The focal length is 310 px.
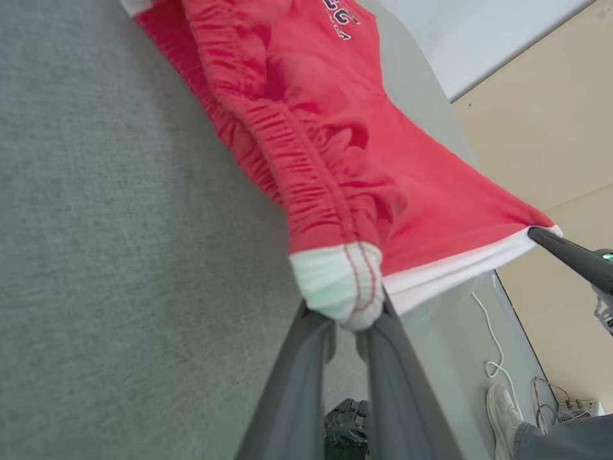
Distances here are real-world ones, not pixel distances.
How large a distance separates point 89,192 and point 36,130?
27mm

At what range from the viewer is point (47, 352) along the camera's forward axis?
0.100 m

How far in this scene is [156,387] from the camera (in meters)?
0.115

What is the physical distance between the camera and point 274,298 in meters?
0.150

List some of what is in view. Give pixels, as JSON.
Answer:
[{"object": "shorts", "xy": [338, 147]}, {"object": "white cable", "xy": [490, 338]}]

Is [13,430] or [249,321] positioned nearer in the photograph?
[13,430]

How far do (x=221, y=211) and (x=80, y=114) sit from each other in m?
0.062

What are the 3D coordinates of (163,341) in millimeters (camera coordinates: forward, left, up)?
(119, 51, -40)

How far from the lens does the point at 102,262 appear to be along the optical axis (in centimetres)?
11.4

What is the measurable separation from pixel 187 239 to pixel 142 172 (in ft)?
0.104

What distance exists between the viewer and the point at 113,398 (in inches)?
4.21

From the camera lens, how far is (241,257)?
0.145m

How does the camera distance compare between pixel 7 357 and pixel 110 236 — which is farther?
pixel 110 236

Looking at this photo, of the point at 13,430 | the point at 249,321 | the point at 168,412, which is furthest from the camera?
the point at 249,321

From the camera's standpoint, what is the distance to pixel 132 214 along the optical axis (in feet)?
0.404

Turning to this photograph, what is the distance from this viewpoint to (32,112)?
0.368 feet

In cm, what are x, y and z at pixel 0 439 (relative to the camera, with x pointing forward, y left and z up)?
(8.9, 8.4, -5.8)
